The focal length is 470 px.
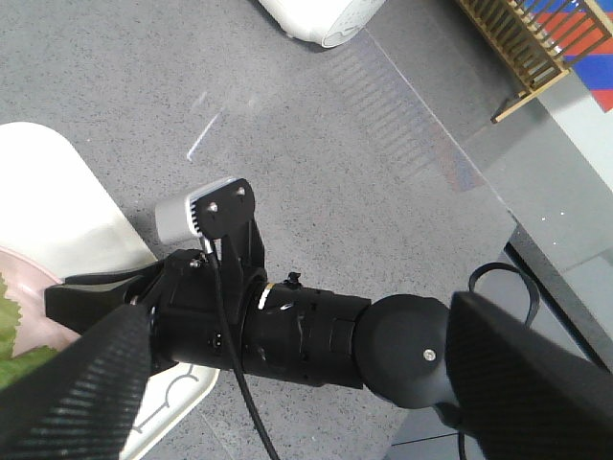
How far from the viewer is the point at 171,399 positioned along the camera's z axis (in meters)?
0.365

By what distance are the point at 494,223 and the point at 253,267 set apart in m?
0.628

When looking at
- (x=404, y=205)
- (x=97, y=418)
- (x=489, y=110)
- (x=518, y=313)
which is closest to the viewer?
(x=97, y=418)

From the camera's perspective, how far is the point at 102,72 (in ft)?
1.596

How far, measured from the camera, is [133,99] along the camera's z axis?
0.492m

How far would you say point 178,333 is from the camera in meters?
0.280

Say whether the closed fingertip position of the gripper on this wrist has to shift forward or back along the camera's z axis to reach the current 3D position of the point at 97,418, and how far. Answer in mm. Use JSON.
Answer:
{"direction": "back", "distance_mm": 30}

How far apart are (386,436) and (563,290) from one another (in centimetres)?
57.5

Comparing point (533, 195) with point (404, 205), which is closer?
point (404, 205)

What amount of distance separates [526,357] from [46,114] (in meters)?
0.447

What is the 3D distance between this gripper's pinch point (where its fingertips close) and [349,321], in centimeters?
15.3

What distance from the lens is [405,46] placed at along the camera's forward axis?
37.74 inches

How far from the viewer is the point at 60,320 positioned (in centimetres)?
31.4

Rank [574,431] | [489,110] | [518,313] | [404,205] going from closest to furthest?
[574,431], [404,205], [518,313], [489,110]

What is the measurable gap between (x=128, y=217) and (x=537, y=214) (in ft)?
2.610

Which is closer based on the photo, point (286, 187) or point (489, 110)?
point (286, 187)

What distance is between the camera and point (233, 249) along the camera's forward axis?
0.936ft

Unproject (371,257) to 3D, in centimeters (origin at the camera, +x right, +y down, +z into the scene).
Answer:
(9.4, 5.8, 58.7)

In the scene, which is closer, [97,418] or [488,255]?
[97,418]

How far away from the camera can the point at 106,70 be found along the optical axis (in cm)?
49.1

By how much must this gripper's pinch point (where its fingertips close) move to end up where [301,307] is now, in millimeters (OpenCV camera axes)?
(3, 26, 156)

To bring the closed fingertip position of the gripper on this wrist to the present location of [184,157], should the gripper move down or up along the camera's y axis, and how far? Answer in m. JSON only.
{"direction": "up", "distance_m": 0.084}

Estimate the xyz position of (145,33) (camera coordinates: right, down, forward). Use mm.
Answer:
(-173, -204, 550)

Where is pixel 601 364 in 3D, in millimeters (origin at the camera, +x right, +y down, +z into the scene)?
(570, 288, 889)

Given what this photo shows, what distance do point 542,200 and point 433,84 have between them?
32.5cm

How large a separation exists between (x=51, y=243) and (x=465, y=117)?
2.683 ft

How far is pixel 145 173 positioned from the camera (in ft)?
1.495
